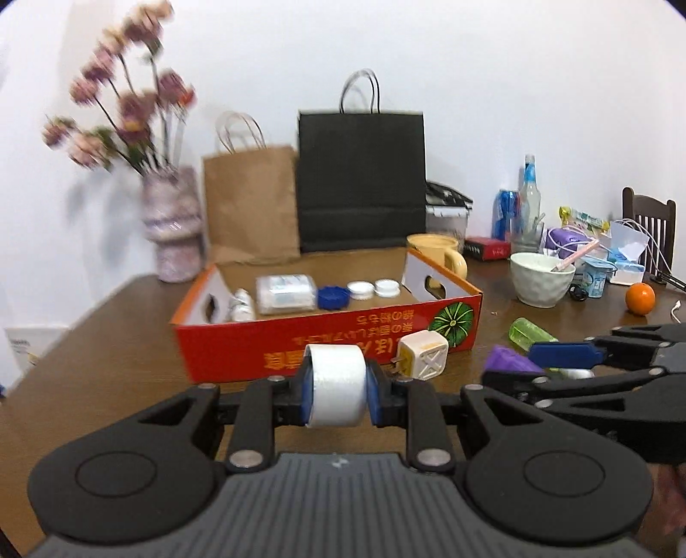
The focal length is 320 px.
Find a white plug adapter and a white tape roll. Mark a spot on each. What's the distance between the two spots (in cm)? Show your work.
White plug adapter: at (422, 357), depth ≈ 29.4 cm
White tape roll: at (337, 386), depth ≈ 12.6 cm
Difference across the image ≈ 8.4 cm
Depth difference = 29.4 - 12.6 = 16.8 cm
Distance = sqrt(difference across the image^2 + depth difference^2) = sqrt(8.4^2 + 16.8^2) = 18.8 cm
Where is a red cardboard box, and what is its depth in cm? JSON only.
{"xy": [236, 350], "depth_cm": 29.6}
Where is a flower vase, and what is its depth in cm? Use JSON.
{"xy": [174, 223], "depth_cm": 57.4}
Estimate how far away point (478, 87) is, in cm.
64.8
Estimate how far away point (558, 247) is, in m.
0.536
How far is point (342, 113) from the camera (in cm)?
55.8
